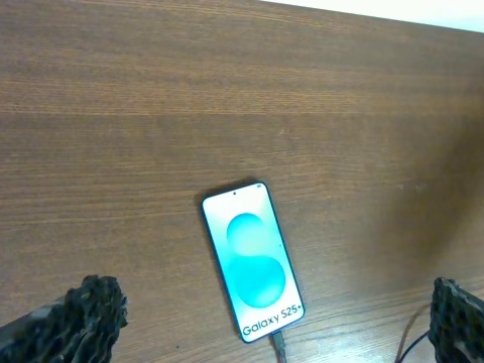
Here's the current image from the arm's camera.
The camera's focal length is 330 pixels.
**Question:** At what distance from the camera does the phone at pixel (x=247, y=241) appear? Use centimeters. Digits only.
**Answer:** 35.0

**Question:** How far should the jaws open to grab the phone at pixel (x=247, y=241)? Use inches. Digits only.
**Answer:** 2.9

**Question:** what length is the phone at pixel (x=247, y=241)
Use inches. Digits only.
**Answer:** 6.2

